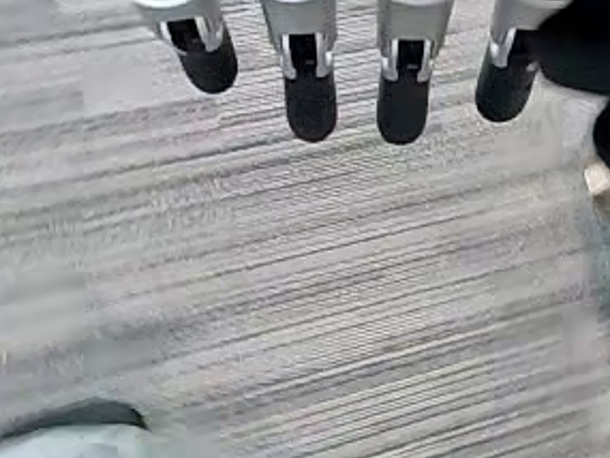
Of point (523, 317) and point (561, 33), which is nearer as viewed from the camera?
point (561, 33)

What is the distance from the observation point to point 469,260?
21.45 inches

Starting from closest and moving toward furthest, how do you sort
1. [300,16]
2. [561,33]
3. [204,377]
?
1. [561,33]
2. [300,16]
3. [204,377]

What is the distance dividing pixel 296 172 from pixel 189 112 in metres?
0.098

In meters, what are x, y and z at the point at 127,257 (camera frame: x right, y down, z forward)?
(-0.132, 0.022, 0.520)

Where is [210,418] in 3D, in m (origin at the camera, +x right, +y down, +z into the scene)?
(-0.067, 0.138, 0.500)

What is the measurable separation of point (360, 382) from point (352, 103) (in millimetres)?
229

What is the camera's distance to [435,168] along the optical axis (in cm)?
55.8

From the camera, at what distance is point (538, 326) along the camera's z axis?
1.769 ft

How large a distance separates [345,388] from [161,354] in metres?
0.139

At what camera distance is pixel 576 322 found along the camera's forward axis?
54.4cm

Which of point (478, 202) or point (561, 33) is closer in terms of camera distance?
point (561, 33)

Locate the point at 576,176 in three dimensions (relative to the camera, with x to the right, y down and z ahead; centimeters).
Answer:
(24.4, -4.7, 57.4)

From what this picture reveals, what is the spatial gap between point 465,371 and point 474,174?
16.6cm

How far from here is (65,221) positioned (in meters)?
0.522

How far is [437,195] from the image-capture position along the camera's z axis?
1.815ft

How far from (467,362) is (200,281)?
0.722 feet

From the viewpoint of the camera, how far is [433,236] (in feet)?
1.792

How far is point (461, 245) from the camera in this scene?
547 mm

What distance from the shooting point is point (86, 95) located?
539mm

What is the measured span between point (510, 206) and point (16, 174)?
0.395 metres

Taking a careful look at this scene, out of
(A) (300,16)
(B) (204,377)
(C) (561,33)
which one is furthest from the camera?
(B) (204,377)

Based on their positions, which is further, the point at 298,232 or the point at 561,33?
the point at 298,232
